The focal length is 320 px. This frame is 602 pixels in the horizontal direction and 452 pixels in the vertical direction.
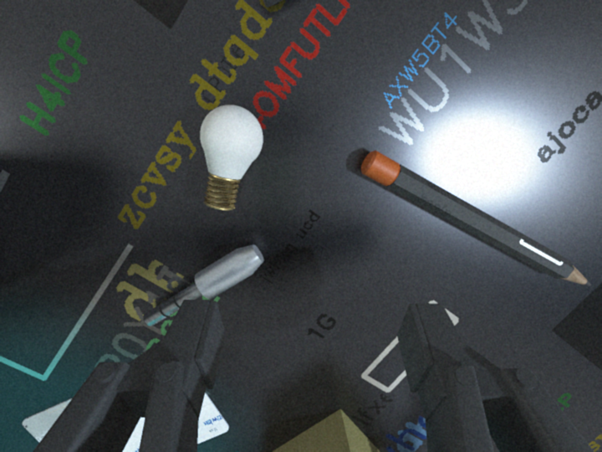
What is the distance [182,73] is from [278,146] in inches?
1.70

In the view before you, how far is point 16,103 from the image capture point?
0.11m

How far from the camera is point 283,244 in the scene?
0.454ft

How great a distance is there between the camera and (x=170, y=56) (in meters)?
0.11

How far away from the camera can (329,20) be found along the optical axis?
11.4 centimetres

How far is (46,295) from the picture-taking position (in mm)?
137

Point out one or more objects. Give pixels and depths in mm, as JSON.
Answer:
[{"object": "bulb", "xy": [228, 151], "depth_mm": 105}, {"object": "plug", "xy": [211, 281], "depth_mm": 127}, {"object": "pencil", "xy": [468, 217], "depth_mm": 131}]

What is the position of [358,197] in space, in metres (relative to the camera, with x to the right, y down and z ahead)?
(0.024, -0.012, 0.134)

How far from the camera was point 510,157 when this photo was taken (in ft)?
0.44

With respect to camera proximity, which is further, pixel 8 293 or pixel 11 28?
pixel 8 293

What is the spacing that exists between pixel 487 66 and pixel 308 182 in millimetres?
83

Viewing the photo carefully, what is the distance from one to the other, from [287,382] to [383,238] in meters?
0.09

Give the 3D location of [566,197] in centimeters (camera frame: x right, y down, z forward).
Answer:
(11.9, -1.3, 14.2)

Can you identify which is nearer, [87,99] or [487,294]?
[87,99]

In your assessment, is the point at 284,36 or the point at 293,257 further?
the point at 293,257

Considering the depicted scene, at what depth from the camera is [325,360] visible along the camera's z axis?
0.16 m

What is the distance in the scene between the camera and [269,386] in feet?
0.53

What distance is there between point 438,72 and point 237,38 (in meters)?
0.08
